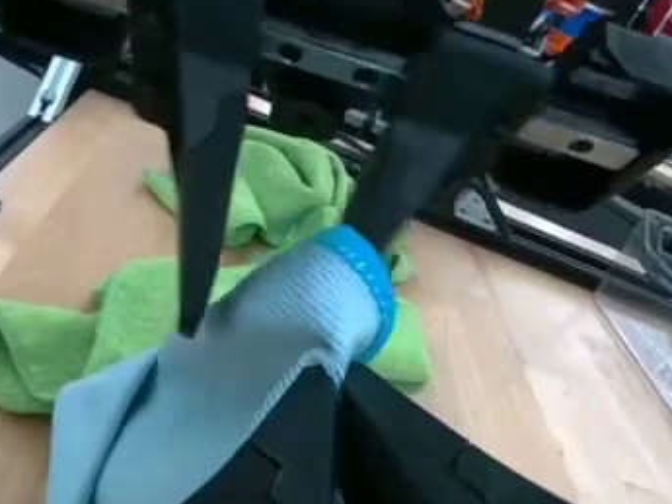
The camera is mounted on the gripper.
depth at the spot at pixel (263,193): 0.493 metres.
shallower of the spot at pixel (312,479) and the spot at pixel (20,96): The spot at pixel (312,479).
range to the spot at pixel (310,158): 0.512 metres.
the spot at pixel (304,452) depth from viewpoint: 0.071 metres.
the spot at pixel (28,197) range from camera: 0.403 metres.
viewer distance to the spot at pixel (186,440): 0.130 metres.
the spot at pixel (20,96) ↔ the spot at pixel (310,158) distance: 0.253 metres.
